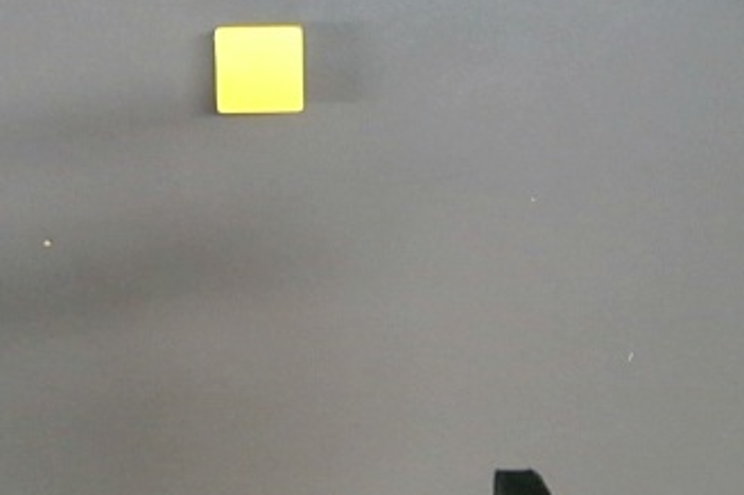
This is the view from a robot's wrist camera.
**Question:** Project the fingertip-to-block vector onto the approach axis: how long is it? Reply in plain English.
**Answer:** Looks like 34.4 cm.

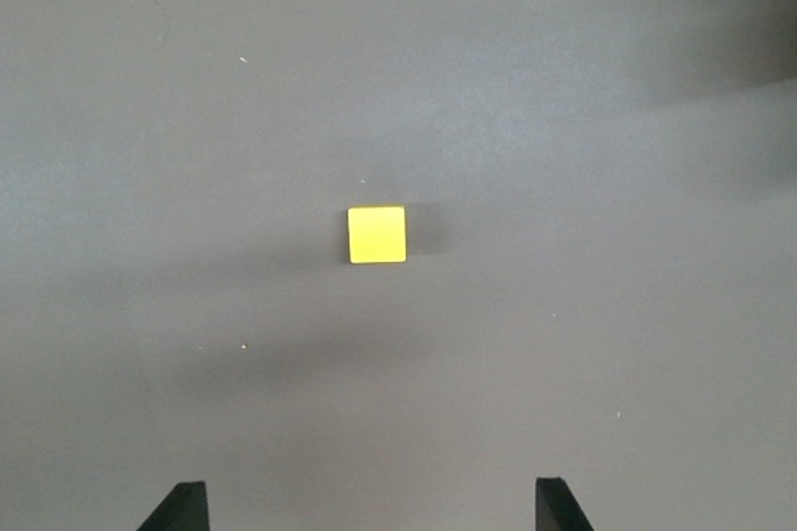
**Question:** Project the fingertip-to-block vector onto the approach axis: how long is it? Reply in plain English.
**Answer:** Looks like 33.9 cm.

